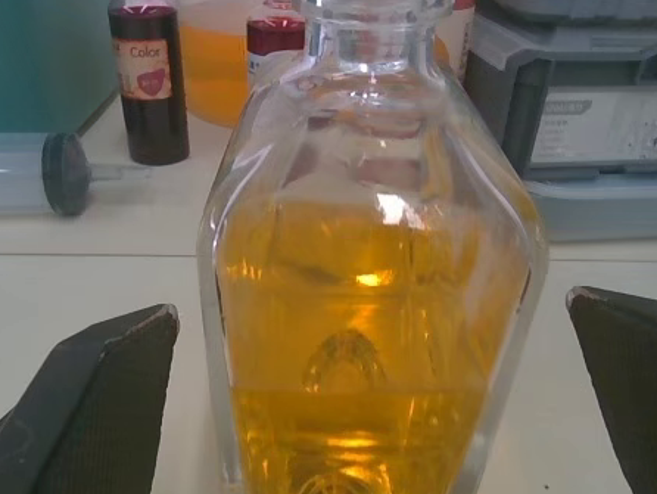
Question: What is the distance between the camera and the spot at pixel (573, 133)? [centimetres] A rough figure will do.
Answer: Approx. 28 cm.

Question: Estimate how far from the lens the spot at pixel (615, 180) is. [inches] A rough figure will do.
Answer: Approx. 11 in.

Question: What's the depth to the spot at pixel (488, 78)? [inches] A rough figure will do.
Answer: Approx. 11 in.

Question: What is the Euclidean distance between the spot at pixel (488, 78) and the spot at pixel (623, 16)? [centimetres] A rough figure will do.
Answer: Approx. 9 cm.

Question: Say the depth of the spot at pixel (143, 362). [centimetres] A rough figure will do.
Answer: Approx. 8 cm.

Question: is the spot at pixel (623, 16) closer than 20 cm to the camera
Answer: No.

